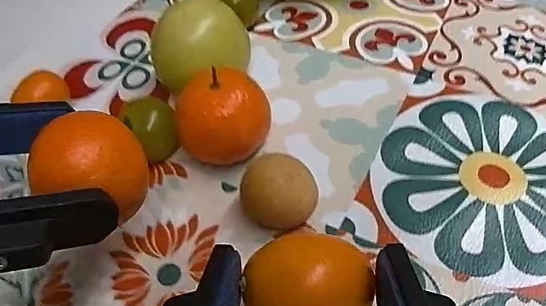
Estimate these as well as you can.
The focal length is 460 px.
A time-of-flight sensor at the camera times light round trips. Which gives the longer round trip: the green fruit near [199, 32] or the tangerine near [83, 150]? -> the green fruit
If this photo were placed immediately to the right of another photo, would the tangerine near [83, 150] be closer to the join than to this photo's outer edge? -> yes
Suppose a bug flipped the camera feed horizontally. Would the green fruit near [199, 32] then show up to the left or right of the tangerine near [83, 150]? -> left
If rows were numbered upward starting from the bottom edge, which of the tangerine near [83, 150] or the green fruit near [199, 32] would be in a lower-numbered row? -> the tangerine
